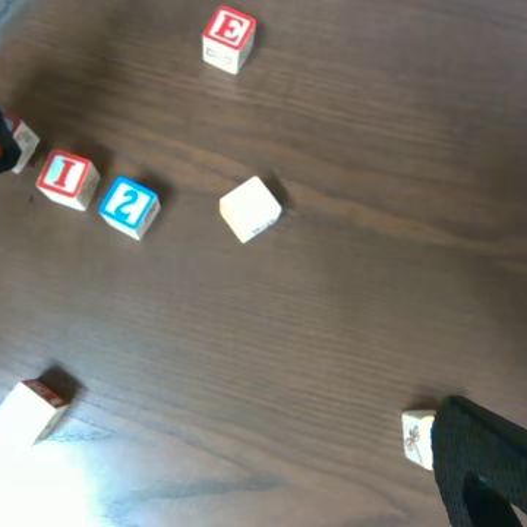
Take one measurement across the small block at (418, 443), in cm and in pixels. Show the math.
True size ≈ 3.4 cm
Opposite edges: (418, 410), (418, 466)
Apparent size = 466 - 410 = 56 px
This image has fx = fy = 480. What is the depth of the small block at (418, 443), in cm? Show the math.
Depth = focal length × true size / apparent size = 480 × 3.4 / 56 = 29.1 cm
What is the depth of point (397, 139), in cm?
35.3
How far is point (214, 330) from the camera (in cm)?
33.1
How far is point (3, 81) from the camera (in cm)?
37.3
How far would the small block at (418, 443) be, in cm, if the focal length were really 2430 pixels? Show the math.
Depth = focal length × true size / apparent size = 2430 × 3.4 / 56 = 147.5 cm
